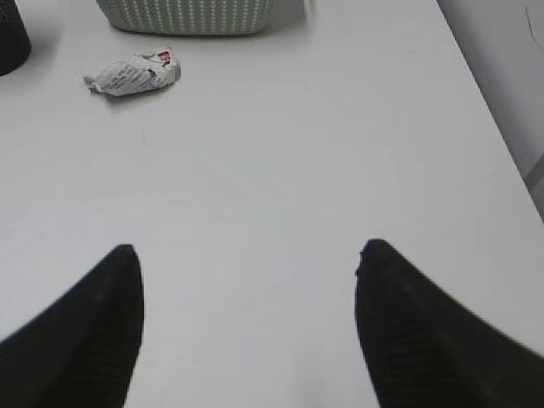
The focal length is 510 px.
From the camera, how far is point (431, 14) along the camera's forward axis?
0.548 m

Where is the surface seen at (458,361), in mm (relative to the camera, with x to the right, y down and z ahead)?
(27, 22, 75)

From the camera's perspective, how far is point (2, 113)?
0.432m

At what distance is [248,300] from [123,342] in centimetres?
24.9

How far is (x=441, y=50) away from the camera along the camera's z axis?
1.686 feet

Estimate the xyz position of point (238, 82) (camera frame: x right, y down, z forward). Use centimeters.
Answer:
(-3.2, -11.5, 47.1)

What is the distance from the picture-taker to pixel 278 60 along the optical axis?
0.491 meters

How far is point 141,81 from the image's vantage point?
17.37 inches

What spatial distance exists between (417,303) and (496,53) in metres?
0.494

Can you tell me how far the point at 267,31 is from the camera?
1.695ft

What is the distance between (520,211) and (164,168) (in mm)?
284

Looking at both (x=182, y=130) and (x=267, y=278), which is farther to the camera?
(x=182, y=130)

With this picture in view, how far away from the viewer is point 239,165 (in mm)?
414

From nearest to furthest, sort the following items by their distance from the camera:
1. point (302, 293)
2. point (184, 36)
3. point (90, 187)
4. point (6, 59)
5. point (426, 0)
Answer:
point (302, 293)
point (90, 187)
point (6, 59)
point (184, 36)
point (426, 0)

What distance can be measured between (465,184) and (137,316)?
36.1cm

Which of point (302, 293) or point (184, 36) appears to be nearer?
point (302, 293)

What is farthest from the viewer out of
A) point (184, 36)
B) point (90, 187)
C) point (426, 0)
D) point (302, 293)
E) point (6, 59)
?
point (426, 0)

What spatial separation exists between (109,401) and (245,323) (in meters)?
0.248

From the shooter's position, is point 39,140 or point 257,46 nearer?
point 39,140

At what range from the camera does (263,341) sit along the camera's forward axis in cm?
33.5

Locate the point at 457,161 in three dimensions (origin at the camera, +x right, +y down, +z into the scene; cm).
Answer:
(15.6, -3.6, 43.1)

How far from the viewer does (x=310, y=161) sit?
0.421m

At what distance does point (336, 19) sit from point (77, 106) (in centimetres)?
28.1
